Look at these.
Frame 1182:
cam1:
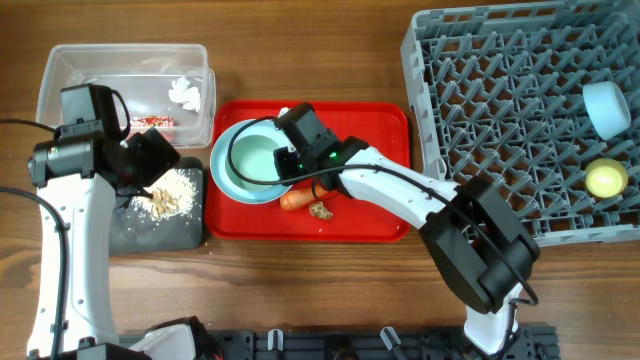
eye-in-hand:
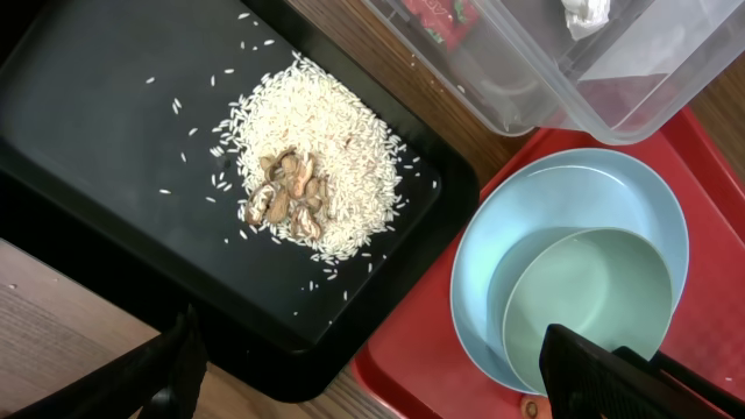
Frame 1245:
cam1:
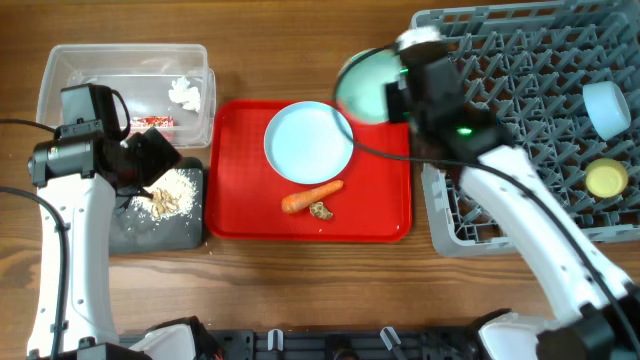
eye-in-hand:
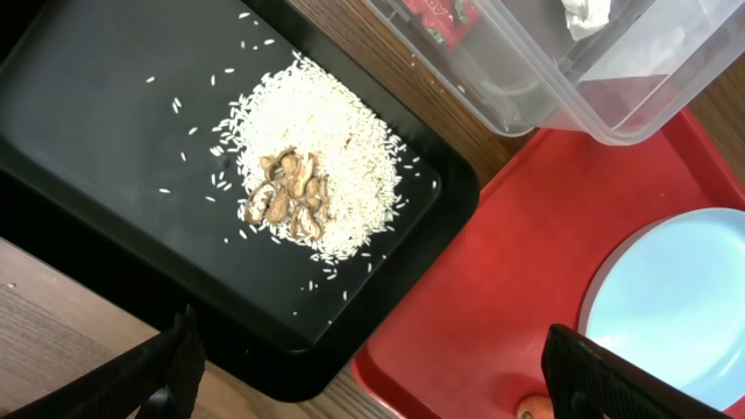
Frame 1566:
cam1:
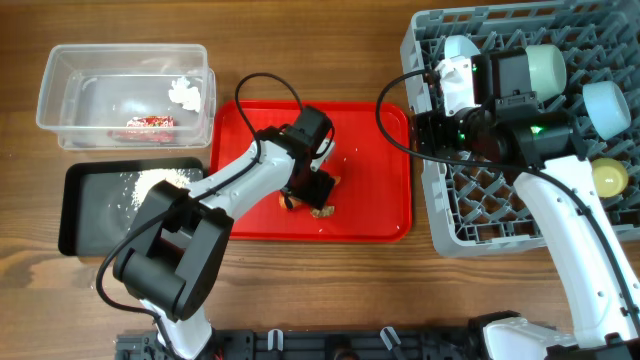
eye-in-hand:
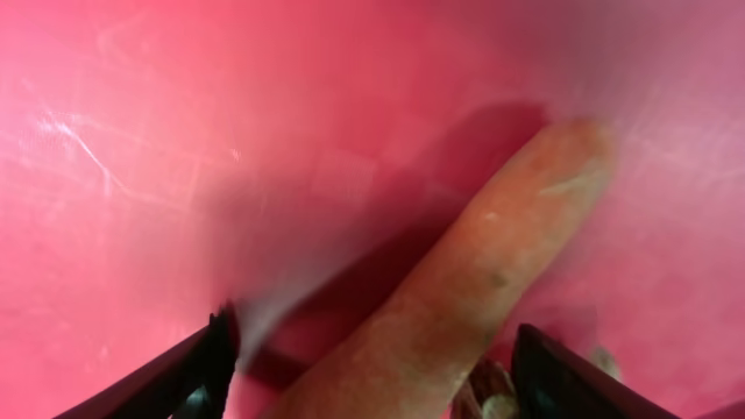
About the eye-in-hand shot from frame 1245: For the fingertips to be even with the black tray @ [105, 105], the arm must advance 6.0 inches.
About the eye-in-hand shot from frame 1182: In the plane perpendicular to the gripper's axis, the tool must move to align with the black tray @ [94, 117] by 6.5 inches left and 1.0 inches up.
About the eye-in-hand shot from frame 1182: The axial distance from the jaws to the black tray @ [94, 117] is 5.9 inches.
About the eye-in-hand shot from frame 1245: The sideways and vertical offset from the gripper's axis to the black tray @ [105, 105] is 6.2 inches left and 1.2 inches up.
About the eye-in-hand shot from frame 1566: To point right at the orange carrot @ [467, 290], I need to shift 0.8 inches right and 0.9 inches up.
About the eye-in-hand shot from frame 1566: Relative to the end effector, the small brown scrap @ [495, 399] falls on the right.
